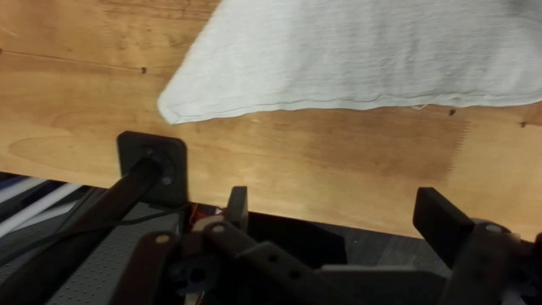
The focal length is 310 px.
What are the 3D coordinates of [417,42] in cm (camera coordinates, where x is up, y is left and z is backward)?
(9.2, -12.2, -26.2)

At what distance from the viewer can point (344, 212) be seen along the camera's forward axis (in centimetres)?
34.7

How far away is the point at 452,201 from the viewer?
0.33 metres

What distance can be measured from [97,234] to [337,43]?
243mm

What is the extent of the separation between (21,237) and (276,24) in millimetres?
1164

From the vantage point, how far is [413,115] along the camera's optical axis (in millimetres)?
294

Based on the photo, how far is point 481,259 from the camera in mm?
91

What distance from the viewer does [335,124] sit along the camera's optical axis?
0.31 m

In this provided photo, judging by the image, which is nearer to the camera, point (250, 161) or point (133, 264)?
point (133, 264)

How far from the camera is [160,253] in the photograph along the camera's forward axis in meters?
0.10

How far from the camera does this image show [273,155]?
1.084ft

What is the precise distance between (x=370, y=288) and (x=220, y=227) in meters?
0.06

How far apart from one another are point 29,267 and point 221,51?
20.8 cm

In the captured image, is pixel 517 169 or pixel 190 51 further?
pixel 517 169

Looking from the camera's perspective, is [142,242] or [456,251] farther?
[456,251]

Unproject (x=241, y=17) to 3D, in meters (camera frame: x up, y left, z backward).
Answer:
(0.116, 0.026, -0.269)

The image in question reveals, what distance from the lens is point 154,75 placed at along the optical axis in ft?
1.02
